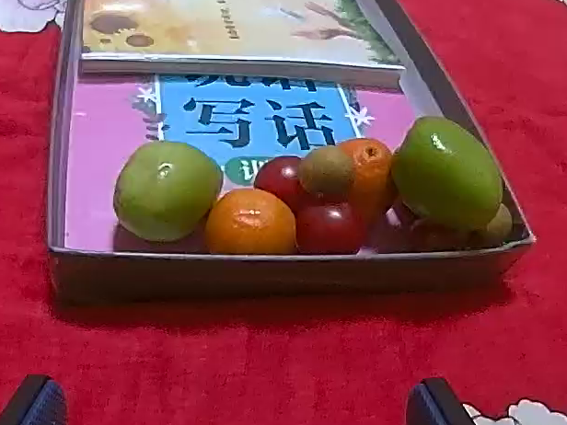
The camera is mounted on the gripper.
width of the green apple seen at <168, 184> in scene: 39mm
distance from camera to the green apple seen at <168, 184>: 226mm
